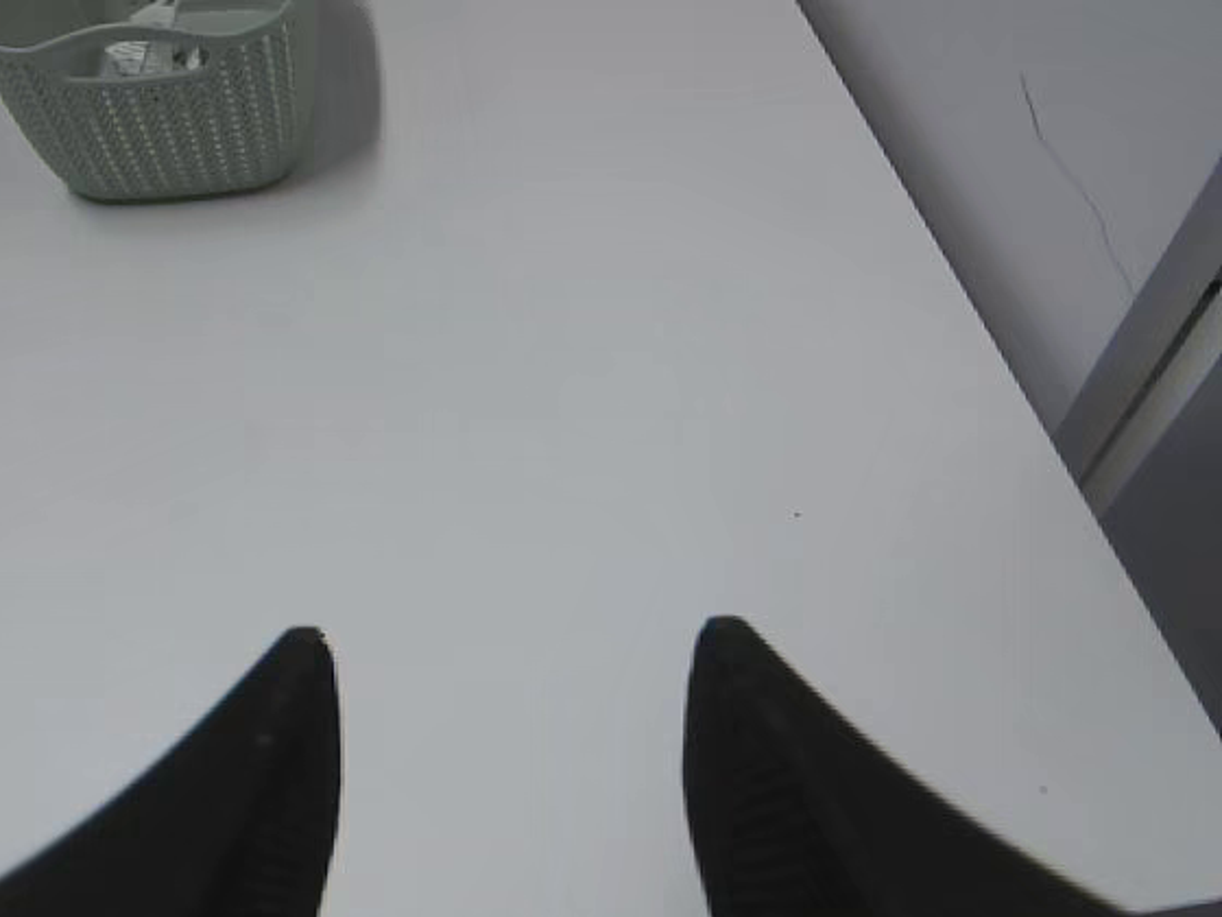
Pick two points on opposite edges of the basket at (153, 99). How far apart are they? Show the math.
Real size ≈ 13.4 cm
Edge pixels: (3, 102), (310, 102)
Size in pixels = 310 − 3 = 307 px
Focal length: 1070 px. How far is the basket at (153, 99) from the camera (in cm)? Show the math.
Distance = focal length × real size / size in pixels = 1070 × 13.4 / 307 = 46.7 cm
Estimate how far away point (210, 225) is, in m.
0.521
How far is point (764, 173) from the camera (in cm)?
54.2
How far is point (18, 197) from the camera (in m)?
0.535
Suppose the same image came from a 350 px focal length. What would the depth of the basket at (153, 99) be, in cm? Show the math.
Distance = focal length × real size / size in pixels = 350 × 13.4 / 307 = 15.3 cm
